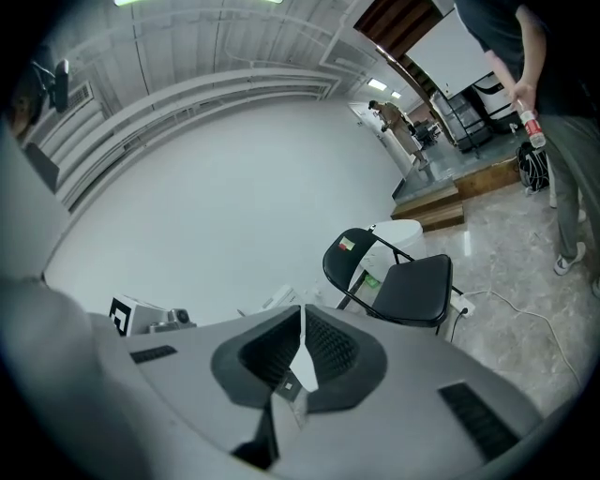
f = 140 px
Assess if the point at column 224, row 194 is at a larger distance from the camera than the point at column 315, row 222. Reply YES or NO.
NO.
depth of the point at column 342, row 114
I need it in m.
2.10 m.
Measured from the camera, is the point at column 369, row 298 farther than the point at column 403, row 181? Reply YES or NO.
NO.
So how far away from us is the point at column 360, row 155 in this picture? I need it in m.
1.96 m.
Could you estimate how far the point at column 232, row 307 is from the camera? I need it in m.
0.96 m.
What's the spatial distance between the point at column 342, row 114 and the point at column 315, row 222? I need it in m.
2.35 m.
